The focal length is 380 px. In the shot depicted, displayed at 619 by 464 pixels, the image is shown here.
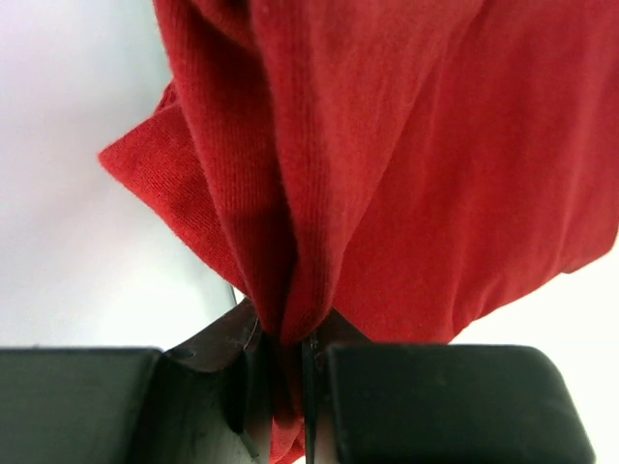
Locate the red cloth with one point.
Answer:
(387, 174)

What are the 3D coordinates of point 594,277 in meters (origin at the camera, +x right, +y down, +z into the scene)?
(0.212, 0.029, 0.273)

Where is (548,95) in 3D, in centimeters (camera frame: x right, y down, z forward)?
(14.3, -8.4, 21.9)

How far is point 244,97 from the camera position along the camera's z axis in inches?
3.47

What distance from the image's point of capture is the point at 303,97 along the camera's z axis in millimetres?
84

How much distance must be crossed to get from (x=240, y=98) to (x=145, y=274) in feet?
1.028

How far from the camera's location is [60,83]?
289 mm

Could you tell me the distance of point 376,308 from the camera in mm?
194

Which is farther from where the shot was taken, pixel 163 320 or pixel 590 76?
pixel 163 320

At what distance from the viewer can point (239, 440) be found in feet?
0.239

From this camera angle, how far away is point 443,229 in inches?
8.42

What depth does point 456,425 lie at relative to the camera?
0.030 metres

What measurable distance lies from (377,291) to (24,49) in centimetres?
29.5

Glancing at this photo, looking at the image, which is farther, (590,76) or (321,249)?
(590,76)

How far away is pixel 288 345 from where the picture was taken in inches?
3.79

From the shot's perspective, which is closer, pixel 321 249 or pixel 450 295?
pixel 321 249

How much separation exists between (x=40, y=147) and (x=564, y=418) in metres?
0.335

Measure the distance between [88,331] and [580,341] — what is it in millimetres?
393
